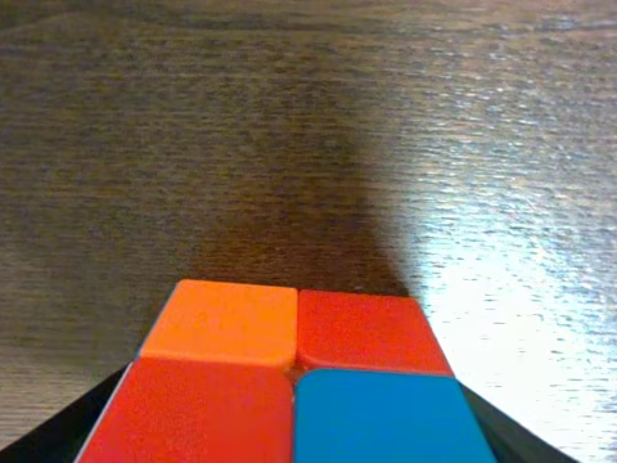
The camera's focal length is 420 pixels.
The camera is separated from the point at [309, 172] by 78 mm.
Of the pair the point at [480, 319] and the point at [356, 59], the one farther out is the point at [480, 319].
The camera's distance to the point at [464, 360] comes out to 96 mm.
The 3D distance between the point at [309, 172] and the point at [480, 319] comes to 50 mm.
